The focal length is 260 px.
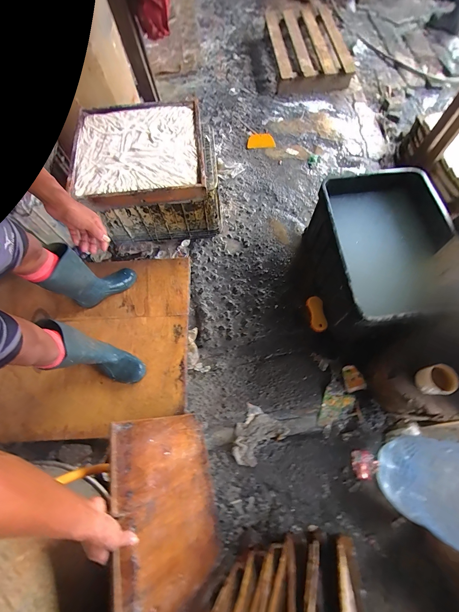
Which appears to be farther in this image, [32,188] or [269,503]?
[269,503]

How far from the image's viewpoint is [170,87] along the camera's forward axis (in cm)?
177.7

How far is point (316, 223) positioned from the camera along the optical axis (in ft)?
3.669

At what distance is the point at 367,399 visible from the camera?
1.003 m

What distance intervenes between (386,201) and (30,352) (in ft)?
4.360

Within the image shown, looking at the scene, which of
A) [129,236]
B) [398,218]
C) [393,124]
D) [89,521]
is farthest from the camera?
[393,124]

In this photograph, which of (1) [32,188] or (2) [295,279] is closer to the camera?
(1) [32,188]

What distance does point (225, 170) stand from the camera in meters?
1.460

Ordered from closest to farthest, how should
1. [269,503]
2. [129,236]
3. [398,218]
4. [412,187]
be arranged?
1. [269,503]
2. [412,187]
3. [398,218]
4. [129,236]

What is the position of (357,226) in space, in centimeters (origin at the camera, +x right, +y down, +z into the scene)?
(57.8, -35.9, 117.7)

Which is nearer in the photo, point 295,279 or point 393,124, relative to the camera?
point 295,279

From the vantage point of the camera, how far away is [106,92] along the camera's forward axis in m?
1.256

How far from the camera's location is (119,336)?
1139mm

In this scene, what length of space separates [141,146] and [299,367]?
1094mm

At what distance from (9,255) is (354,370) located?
1145 mm

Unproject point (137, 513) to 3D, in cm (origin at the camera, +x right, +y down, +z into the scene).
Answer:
(-20.5, 46.0, 57.8)

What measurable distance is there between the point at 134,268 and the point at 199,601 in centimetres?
116.5

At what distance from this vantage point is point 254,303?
1197mm

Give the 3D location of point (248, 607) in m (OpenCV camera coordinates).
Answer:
(0.045, 0.713, 0.618)

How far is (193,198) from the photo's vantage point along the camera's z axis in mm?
977

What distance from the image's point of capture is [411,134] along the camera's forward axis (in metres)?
1.440

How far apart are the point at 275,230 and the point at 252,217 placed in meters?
0.147

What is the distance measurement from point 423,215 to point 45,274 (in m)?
1.388
